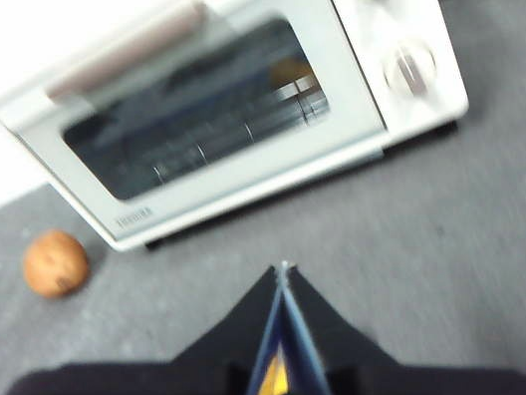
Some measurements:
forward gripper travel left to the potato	0.301 m
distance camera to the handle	0.317 m
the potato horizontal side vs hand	left
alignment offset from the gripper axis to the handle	left 0.109 m, then up 0.049 m
